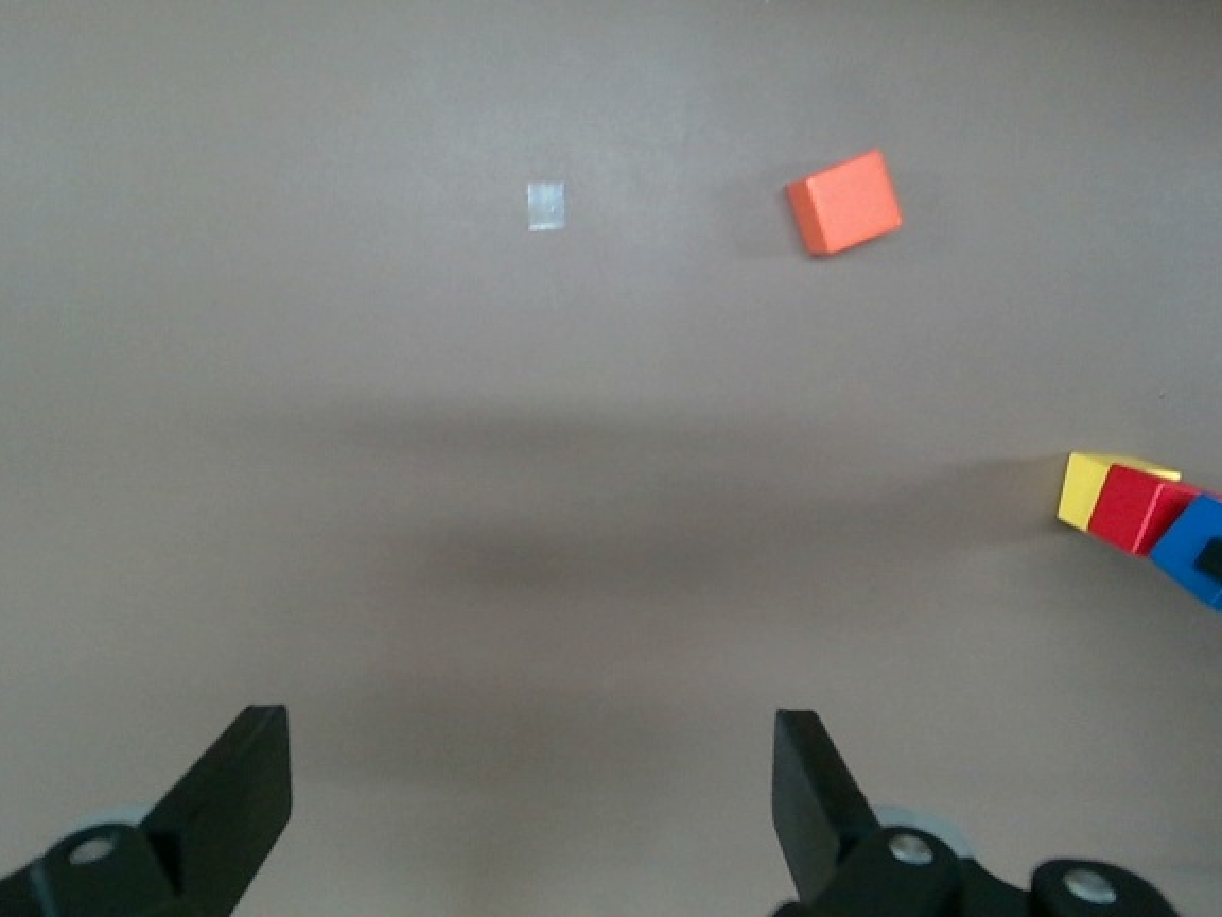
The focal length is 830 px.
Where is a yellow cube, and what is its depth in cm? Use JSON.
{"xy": [1085, 472], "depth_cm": 56.9}
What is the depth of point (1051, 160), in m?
0.552
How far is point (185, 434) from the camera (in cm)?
57.5
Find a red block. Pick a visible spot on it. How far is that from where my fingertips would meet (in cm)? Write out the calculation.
Where the fingertips would meet: pixel (534, 727), depth ≈ 16.4 cm
Red block: pixel (1138, 508), depth ≈ 50.9 cm
Ahead = object depth - fingertip depth = 50.9 - 16.4 = 34.5 cm
Right of the fingertips ≈ 35.5 cm
Down from the fingertips ≈ -0.5 cm
Straight-line distance = √(ahead² + right² + down²) = √(34.5² + 35.5² + (-0.5)²) = 49.5 cm
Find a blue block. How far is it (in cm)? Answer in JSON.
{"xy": [1208, 533], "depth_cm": 46.4}
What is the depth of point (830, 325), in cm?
57.0
